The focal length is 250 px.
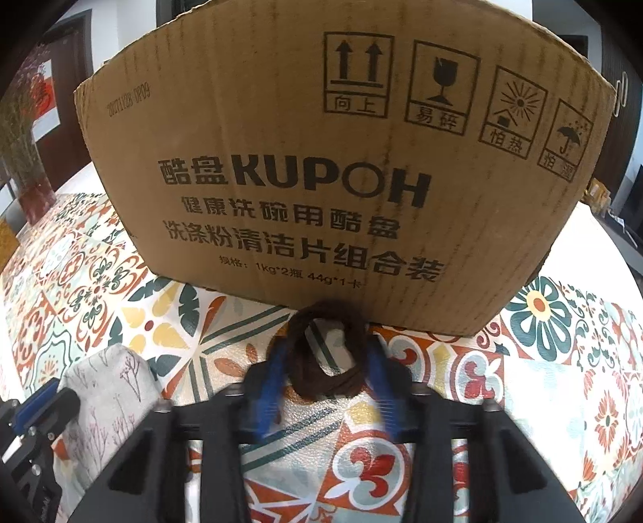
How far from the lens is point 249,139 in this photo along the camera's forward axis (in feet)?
0.227

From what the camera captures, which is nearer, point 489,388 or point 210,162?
point 210,162

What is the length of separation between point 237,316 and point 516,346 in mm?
183

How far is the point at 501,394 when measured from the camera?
100 millimetres

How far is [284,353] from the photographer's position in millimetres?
102

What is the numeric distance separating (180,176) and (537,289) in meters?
0.255

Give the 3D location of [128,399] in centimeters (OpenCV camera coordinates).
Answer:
(-9.0, 6.1, 7.5)

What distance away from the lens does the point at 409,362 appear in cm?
11.9

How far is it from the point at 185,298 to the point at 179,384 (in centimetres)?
6.1

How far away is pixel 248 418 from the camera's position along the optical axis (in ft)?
0.215

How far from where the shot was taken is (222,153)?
75 mm

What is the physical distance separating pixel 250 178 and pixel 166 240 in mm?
77

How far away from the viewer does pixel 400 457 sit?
3.34 inches

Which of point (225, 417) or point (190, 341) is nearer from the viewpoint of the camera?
point (225, 417)

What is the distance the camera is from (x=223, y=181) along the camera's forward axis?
0.274ft

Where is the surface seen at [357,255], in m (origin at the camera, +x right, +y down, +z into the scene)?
(0.014, -0.003, 0.096)

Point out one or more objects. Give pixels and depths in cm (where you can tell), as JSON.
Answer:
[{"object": "cardboard box", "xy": [322, 161], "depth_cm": 7.0}, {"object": "dark brown hair tie", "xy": [326, 388]}, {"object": "pouch", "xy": [108, 382]}]
